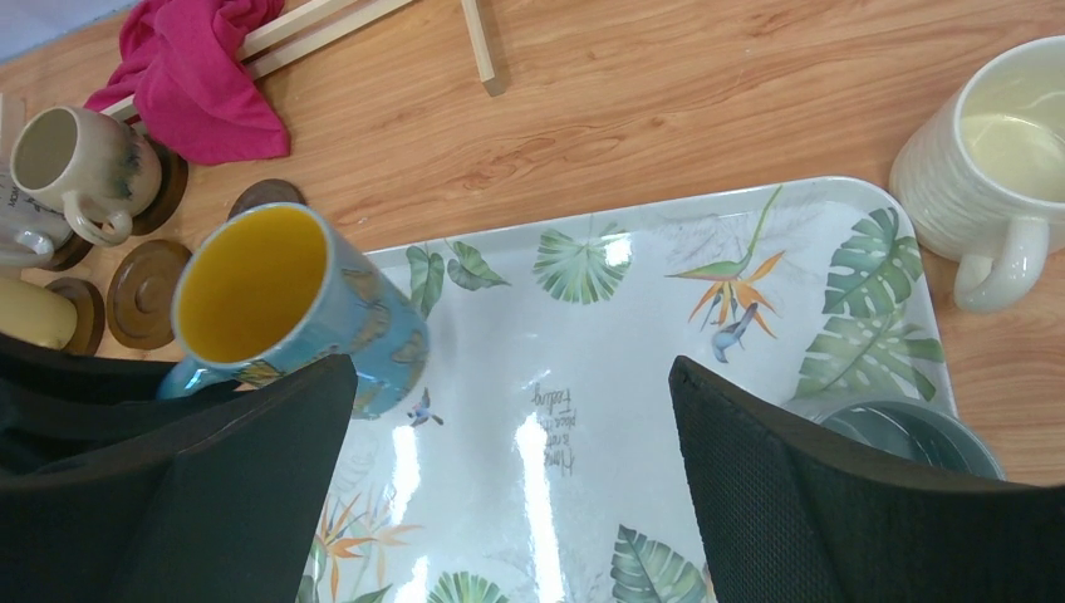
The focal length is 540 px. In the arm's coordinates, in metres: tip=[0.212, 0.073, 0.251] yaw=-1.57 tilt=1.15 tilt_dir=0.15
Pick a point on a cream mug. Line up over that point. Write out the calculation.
Cream mug: at (977, 170)
Going straight down, the gripper lands at: (630, 411)
Offset right in the image ≈ 0.184 m
Offset up in the image ≈ 0.107 m
Image right, in the arm's axes = (cos(yaw), sin(yaw)) = (cos(-1.57), sin(-1.57)) = (0.001, -1.000)
Image up, in the arm's axes = (-sin(yaw), cos(yaw)) = (1.000, 0.001)
Move = offset right × image right + offset up × image up = 0.184 × (0.001, -1.000) + 0.107 × (1.000, 0.001) = (0.107, -0.184) m
New position = tip + move = (0.212, 0.073) + (0.107, -0.184) = (0.319, -0.111) m
Length of the move = √(0.107² + (-0.184)²) = 0.213 m
Lined up already (within 0.02 m)? 0.213 ≥ 0.02, so no
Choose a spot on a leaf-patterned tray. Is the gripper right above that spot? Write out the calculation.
Leaf-patterned tray: at (508, 499)
Going straight down, the gripper lands at: (630, 411)
Offset right in the image ≈ -0.088 m
Offset up in the image ≈ -0.059 m
Image right, in the arm's axes = (cos(yaw), sin(yaw)) = (cos(-1.57), sin(-1.57)) = (0.001, -1.000)
Image up, in the arm's axes = (-sin(yaw), cos(yaw)) = (1.000, 0.001)
Move = offset right × image right + offset up × image up = -0.088 × (0.001, -1.000) + (-0.059) × (1.000, 0.001) = (-0.059, 0.088) m
New position = tip + move = (0.212, 0.073) + (-0.059, 0.088) = (0.153, 0.161) m
Length of the move = √((-0.059)² + 0.088²) = 0.106 m
Lined up (within 0.02 m)? 0.106 ≥ 0.02, so no
